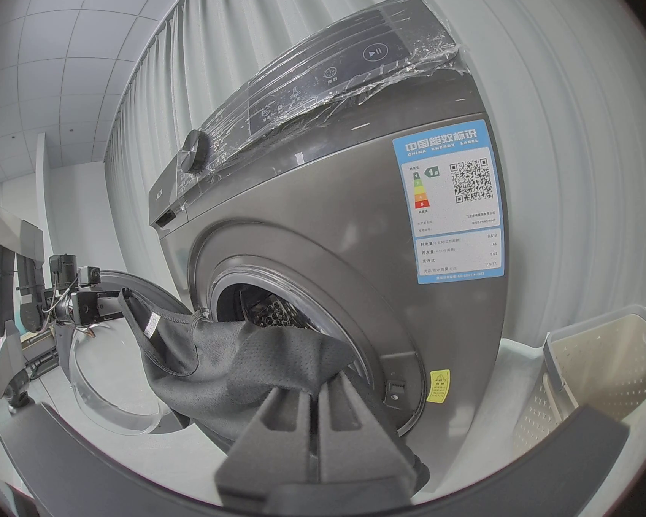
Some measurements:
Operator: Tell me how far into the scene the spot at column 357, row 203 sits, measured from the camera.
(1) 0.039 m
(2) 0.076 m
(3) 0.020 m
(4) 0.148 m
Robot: 4
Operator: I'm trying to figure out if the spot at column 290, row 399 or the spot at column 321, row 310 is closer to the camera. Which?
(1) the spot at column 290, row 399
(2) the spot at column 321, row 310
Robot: 1
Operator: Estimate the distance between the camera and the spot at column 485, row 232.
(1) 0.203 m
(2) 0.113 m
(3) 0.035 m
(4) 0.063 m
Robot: 2
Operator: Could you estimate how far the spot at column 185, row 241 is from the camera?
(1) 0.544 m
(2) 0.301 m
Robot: 2
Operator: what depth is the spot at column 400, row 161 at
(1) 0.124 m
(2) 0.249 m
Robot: 1
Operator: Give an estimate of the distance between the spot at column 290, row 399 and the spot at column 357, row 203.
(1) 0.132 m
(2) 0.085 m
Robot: 1
